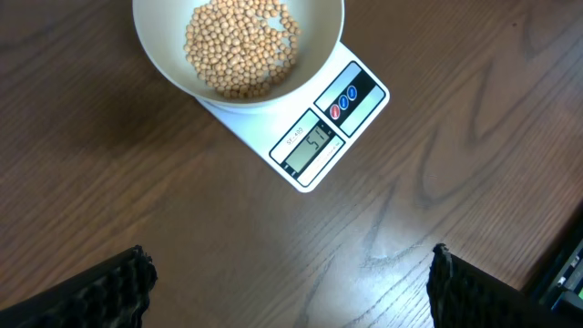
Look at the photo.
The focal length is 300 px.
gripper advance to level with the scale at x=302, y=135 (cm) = 23
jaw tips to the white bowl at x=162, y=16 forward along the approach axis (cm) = 21
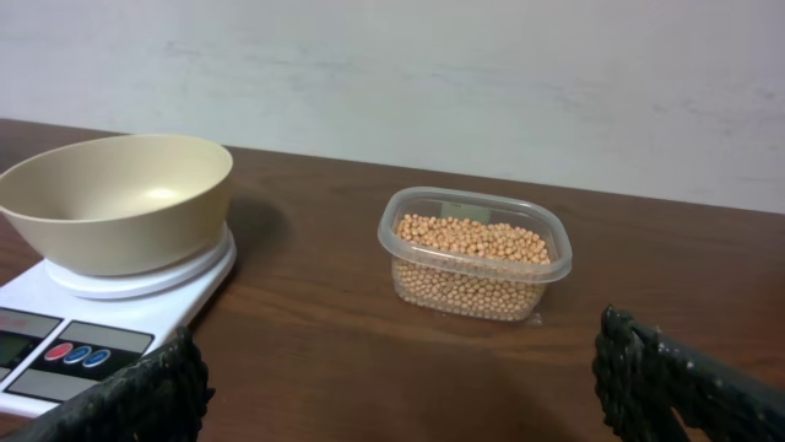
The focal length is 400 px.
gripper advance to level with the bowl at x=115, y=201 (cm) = 28
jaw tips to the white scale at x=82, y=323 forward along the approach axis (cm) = 16
